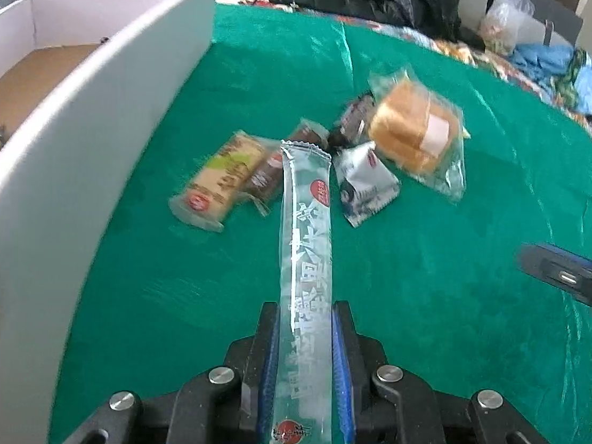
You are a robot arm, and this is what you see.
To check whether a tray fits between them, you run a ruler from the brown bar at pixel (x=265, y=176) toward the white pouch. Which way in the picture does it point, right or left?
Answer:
right
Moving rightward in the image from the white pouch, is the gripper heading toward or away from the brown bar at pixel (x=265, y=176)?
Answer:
away from
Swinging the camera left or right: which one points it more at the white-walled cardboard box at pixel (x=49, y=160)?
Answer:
left
